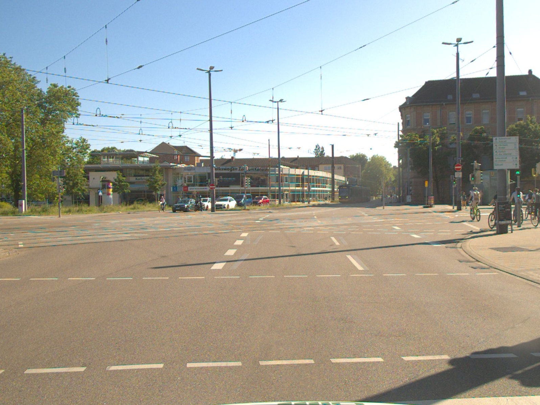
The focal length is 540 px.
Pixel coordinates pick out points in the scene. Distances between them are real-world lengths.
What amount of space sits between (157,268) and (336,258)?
15.1 feet

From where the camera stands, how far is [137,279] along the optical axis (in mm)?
10614

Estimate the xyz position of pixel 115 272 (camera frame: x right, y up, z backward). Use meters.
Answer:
(-3.24, -1.41, -11.62)

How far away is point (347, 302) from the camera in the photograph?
27.3ft

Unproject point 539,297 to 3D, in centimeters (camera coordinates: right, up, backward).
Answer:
(433, -145, -860)

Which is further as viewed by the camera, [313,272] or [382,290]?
[313,272]

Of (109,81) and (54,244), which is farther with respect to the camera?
(109,81)

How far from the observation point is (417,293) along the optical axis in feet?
29.1

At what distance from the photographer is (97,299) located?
28.0 ft

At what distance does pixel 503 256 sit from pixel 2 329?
39.5ft

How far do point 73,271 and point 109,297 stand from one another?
3587 millimetres

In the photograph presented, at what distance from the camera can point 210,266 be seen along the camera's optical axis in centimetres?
1281

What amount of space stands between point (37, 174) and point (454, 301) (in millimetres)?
71453

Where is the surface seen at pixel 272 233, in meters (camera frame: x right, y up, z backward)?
(0.12, -1.21, -22.18)

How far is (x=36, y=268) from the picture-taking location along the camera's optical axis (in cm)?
1225

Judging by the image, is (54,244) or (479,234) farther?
(479,234)

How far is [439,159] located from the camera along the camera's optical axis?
78.8 metres

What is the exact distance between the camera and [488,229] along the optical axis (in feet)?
77.8

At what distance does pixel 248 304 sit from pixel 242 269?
416 centimetres

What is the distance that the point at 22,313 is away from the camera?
24.6ft

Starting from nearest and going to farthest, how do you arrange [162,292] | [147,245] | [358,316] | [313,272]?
[358,316]
[162,292]
[313,272]
[147,245]

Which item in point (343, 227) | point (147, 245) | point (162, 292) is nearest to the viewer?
point (162, 292)

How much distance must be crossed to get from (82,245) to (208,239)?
4.23 meters
